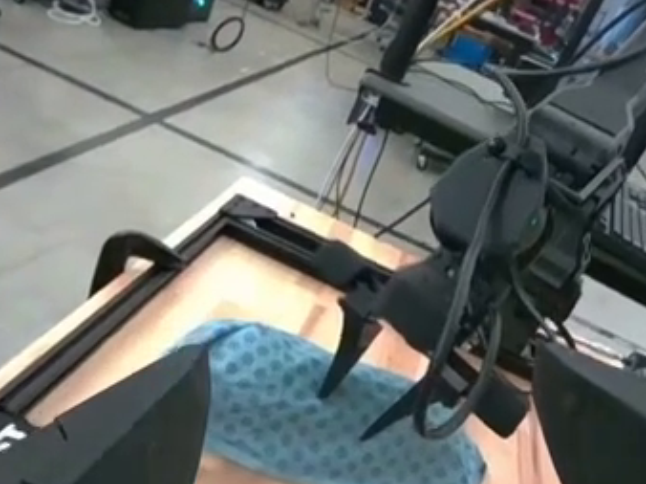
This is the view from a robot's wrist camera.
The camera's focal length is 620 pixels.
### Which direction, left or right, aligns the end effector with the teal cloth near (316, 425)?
For the teal cloth near (316, 425), it's left.

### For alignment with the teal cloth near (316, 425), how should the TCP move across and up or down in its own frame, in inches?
It's 0.6 in to the left and 9.0 in down in the gripper's frame.

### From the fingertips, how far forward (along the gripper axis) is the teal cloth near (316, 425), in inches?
12.2 in or so.

